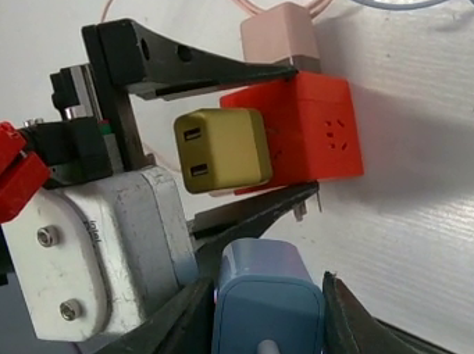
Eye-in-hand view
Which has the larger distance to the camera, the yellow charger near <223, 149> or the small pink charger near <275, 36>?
small pink charger
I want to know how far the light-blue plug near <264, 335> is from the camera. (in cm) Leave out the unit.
13.7
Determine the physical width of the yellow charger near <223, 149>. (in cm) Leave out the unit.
4.8
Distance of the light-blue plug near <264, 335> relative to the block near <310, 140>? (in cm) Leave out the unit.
16.9
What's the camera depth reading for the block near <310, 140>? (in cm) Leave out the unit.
29.0
